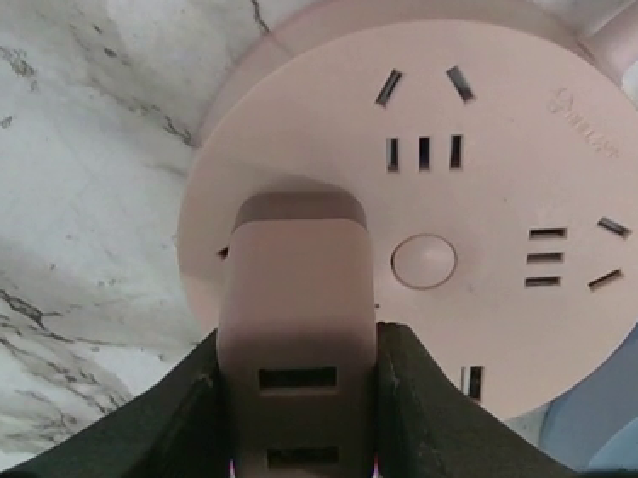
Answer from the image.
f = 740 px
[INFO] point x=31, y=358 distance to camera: 216 millimetres.
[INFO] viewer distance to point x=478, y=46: 136 millimetres.
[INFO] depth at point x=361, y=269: 129 millimetres.
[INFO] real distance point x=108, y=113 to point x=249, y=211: 50 millimetres.
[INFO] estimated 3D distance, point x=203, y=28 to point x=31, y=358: 112 millimetres.
